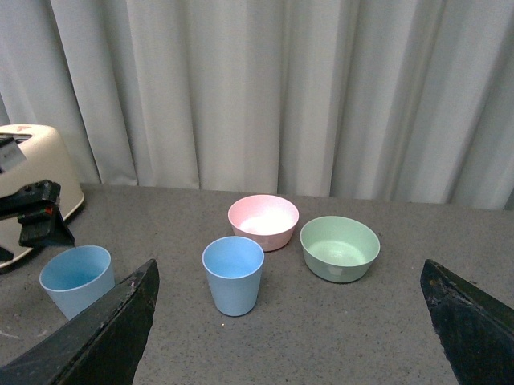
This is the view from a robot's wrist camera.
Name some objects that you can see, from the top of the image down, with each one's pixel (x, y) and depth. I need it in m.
- pink bowl: [270, 220]; 0.593 m
- green bowl: [340, 249]; 0.532 m
- blue cup: [233, 265]; 0.442 m
- blue cup: [76, 277]; 0.409 m

